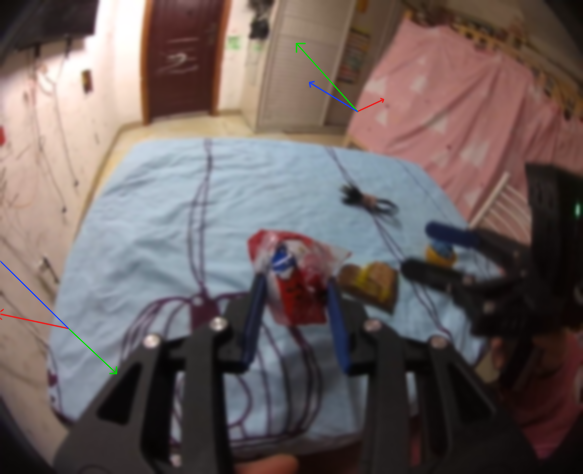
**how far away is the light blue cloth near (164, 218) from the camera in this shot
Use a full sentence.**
From the lens, the light blue cloth near (164, 218) is about 7.8 inches away.

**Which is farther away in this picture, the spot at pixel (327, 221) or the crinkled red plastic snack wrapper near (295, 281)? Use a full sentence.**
Comparing how far the spot at pixel (327, 221) and the crinkled red plastic snack wrapper near (295, 281) are from the camera, the farther is the spot at pixel (327, 221).

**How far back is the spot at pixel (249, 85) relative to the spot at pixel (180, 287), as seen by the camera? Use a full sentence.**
Taking the spot at pixel (180, 287) as the reference, the spot at pixel (249, 85) is farther away by 70.5 inches.

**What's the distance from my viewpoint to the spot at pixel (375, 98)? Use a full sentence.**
From the lens, the spot at pixel (375, 98) is about 60.1 inches away.

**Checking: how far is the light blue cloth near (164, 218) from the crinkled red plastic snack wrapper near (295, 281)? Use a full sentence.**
distance from the light blue cloth near (164, 218) to the crinkled red plastic snack wrapper near (295, 281) is roughly 6.5 inches

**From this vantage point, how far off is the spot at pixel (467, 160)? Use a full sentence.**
Measured from the camera, the spot at pixel (467, 160) is 42.3 inches away.

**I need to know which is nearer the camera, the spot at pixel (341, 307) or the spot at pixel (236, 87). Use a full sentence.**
Of the two, the spot at pixel (341, 307) and the spot at pixel (236, 87), the one nearest the camera is the spot at pixel (341, 307).

